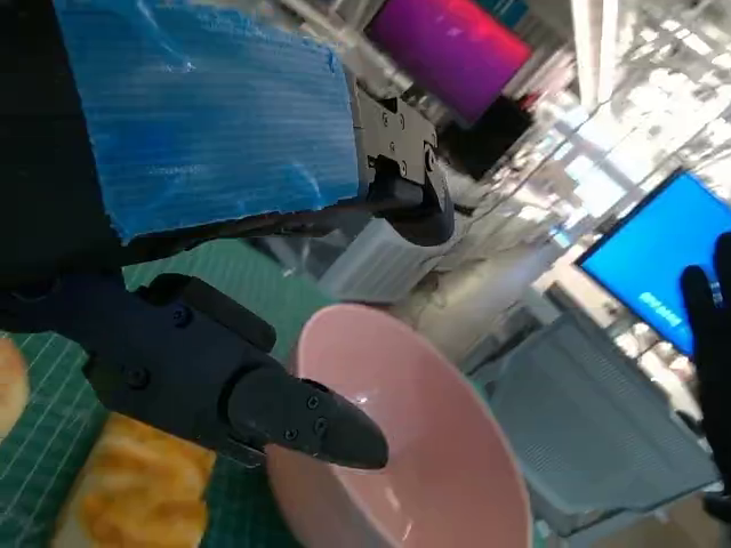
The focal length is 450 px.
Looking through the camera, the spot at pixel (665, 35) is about 4320mm away.
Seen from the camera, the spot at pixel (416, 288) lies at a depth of 2824mm.
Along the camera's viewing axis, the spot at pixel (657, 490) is 964mm out.
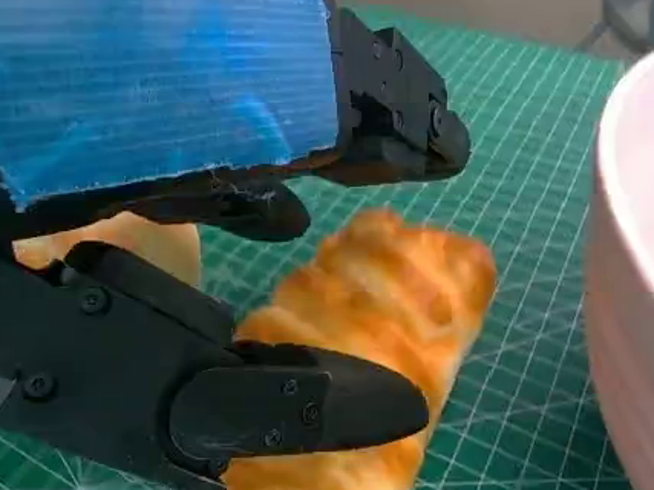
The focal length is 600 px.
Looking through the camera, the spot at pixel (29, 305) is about 72mm away.
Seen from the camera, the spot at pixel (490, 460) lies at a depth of 176mm.
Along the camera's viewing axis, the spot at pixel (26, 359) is 72mm out.
